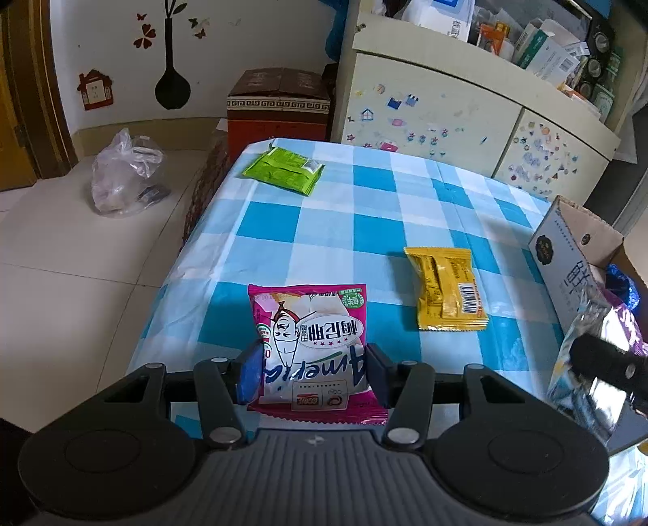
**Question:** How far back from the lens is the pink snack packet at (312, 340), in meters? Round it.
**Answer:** approx. 0.13 m

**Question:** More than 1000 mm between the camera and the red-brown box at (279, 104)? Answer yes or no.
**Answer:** no

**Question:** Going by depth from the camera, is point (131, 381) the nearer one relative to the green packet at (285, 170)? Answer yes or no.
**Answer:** yes

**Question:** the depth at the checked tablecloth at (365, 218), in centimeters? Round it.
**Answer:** approx. 30 cm

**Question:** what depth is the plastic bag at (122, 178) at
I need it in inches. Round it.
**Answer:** approx. 23 in

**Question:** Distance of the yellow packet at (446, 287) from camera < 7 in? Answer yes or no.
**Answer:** no

